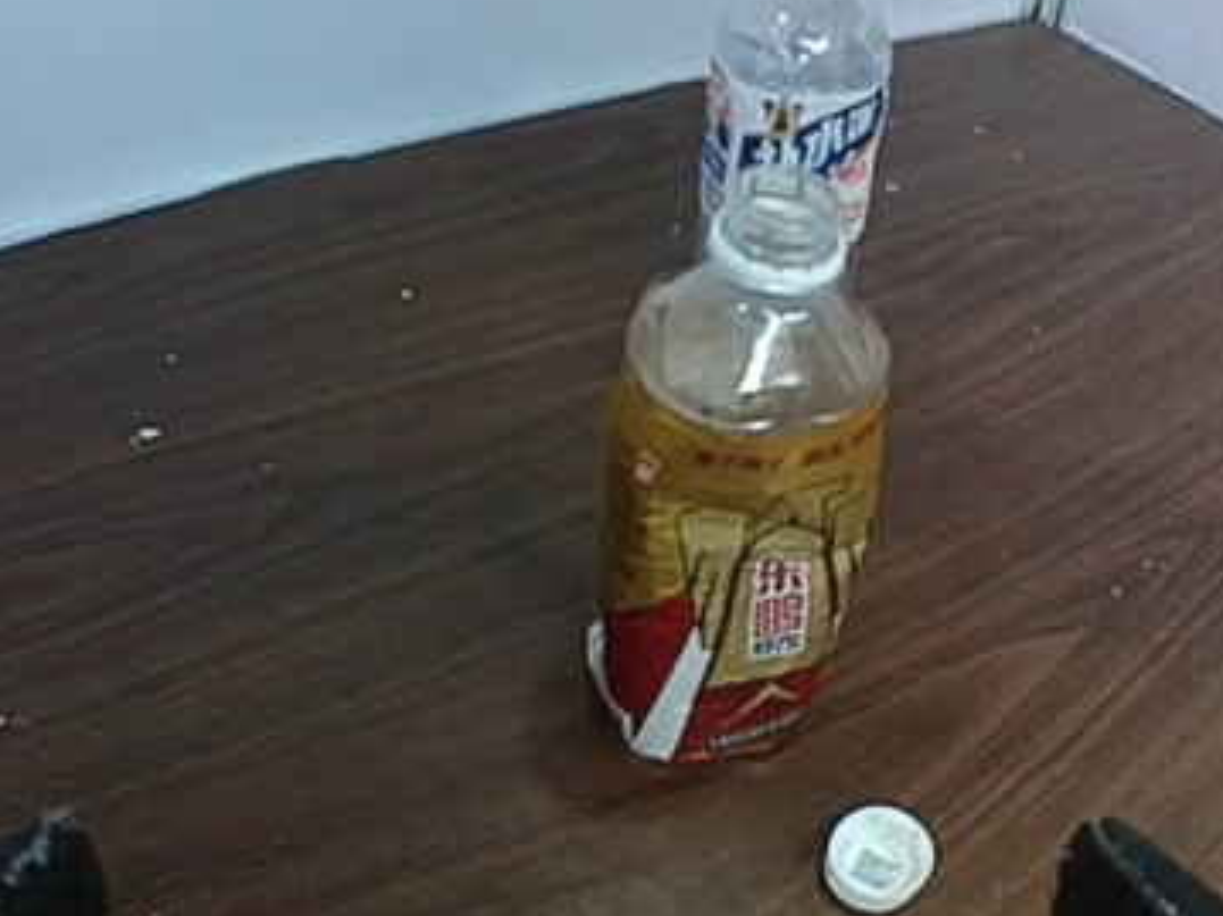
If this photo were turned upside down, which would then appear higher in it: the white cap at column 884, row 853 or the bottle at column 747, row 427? the white cap
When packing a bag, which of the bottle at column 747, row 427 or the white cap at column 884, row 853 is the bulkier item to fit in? the bottle
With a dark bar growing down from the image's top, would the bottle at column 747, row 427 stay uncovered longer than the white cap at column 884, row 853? no
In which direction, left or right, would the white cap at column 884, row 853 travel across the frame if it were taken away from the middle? right
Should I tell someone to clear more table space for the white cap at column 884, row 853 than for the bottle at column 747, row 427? no
